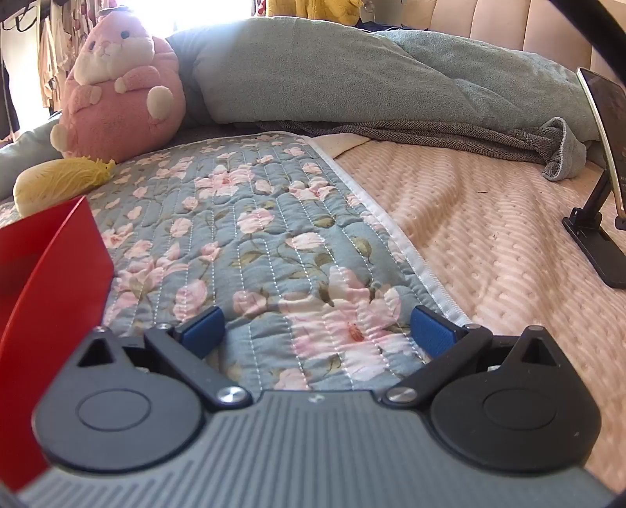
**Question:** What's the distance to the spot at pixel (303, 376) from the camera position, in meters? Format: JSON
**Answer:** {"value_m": 0.116}

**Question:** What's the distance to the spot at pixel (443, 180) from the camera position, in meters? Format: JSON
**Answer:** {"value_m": 0.288}

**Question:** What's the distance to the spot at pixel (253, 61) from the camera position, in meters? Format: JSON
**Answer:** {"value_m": 0.475}

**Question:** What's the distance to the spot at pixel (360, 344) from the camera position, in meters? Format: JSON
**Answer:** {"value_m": 0.129}

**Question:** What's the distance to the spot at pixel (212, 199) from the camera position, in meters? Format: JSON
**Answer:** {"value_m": 0.261}

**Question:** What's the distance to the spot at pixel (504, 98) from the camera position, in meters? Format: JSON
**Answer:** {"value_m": 0.379}

